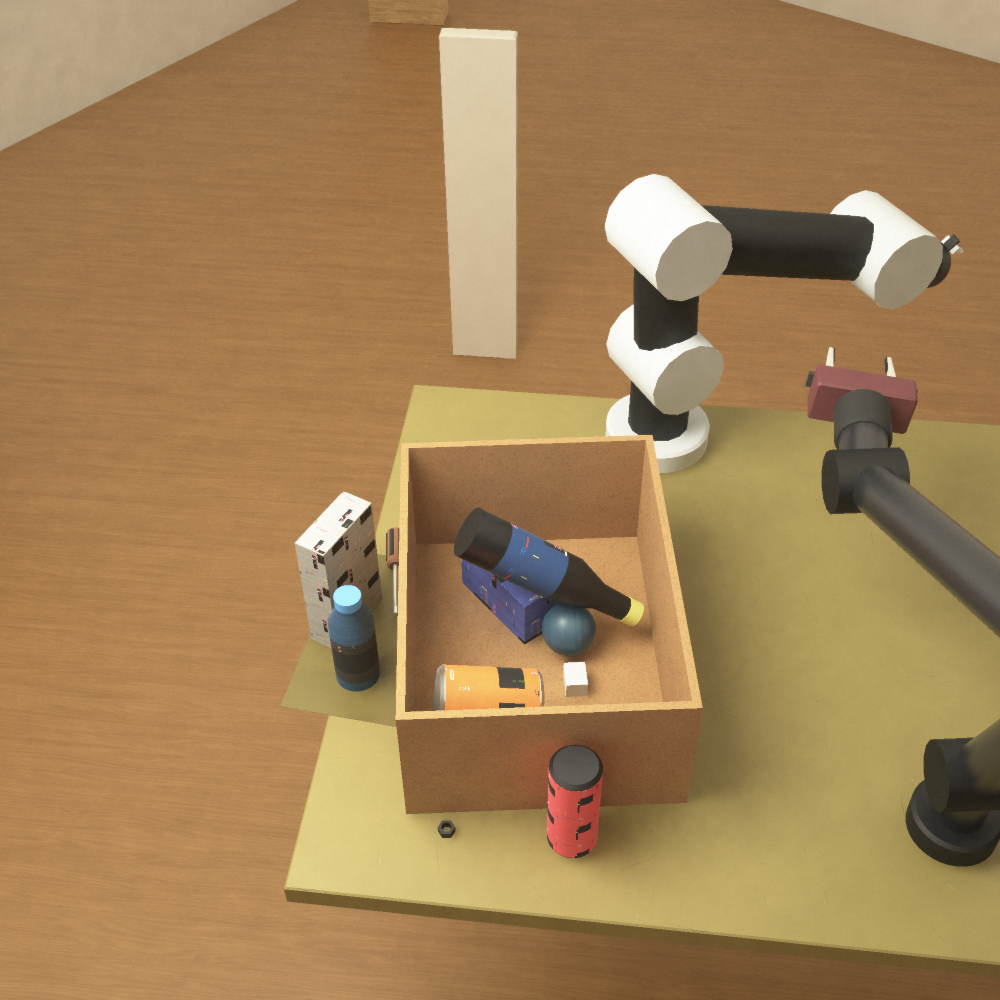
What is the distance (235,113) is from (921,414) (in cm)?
225.9

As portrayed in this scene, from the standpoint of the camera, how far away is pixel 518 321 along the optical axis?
3.222 metres

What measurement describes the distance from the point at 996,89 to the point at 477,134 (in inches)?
83.84

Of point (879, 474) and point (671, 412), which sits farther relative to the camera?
point (671, 412)

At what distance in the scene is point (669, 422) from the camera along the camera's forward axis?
1.730 metres

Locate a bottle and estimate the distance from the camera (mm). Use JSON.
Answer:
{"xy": [353, 641], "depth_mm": 1441}

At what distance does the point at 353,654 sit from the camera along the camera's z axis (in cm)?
145.7

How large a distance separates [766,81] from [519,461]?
9.620 ft

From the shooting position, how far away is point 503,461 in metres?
1.569

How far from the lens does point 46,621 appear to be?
100.46 inches

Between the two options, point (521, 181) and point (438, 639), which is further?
point (521, 181)

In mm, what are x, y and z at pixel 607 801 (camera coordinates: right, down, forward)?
(114, 321, 1388)

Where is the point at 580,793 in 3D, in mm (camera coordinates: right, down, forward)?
(78, 284, 1261)

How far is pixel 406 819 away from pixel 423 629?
258mm

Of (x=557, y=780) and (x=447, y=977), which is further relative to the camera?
(x=447, y=977)

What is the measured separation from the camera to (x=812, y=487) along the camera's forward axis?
68.38 inches

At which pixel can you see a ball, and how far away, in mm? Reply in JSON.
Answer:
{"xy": [568, 630], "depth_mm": 1492}

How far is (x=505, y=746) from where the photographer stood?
4.295 ft

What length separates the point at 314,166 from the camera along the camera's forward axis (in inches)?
147.72
